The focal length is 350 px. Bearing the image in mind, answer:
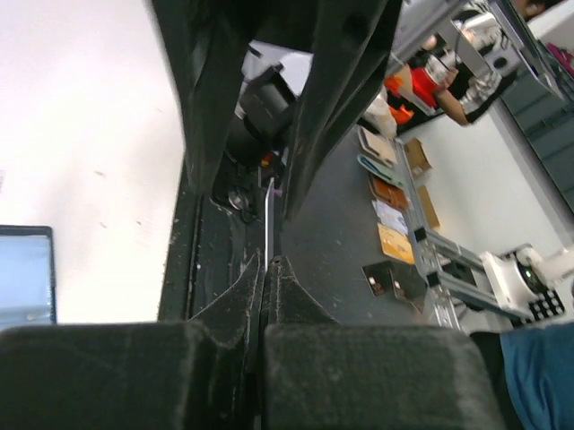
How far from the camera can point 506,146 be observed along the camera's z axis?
2.31m

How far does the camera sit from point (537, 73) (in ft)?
1.69

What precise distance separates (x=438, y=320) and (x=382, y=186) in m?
0.30

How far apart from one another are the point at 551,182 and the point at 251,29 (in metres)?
2.44

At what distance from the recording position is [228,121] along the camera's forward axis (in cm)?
16.8

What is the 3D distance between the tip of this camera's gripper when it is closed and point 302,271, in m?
0.36

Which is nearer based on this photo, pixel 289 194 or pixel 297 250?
pixel 289 194

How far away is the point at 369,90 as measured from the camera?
0.16 meters

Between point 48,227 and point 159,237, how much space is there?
0.10 metres

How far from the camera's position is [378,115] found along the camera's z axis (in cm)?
86.0

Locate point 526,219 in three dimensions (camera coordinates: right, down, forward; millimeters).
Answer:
(1433, 4, 2097)

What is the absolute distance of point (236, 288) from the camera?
0.10m

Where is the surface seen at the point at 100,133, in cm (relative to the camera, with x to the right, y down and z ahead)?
(-21.6, -9.8, 39.8)

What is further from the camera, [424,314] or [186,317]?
[424,314]

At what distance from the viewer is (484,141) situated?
2.43 meters

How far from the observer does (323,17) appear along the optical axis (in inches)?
4.06

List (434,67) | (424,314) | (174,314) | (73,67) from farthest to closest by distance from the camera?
1. (434,67)
2. (424,314)
3. (73,67)
4. (174,314)

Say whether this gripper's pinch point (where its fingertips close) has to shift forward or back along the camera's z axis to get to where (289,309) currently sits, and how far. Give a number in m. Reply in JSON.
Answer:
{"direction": "back", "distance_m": 0.065}

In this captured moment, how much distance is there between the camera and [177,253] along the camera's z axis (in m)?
0.39

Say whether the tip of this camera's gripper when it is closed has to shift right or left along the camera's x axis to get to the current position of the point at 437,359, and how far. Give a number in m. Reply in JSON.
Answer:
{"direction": "right", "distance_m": 0.019}

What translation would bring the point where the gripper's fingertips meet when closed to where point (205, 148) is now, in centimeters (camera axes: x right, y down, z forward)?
(-3.0, -5.0, 0.3)

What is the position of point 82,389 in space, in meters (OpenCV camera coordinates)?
(-0.017, 0.014, 0.029)

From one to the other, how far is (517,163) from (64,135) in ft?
8.27

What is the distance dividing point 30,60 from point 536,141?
254.9 cm

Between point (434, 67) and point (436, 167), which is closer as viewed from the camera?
point (434, 67)

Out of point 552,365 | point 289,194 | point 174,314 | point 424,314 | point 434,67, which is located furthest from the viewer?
point 434,67

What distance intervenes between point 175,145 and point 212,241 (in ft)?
0.47
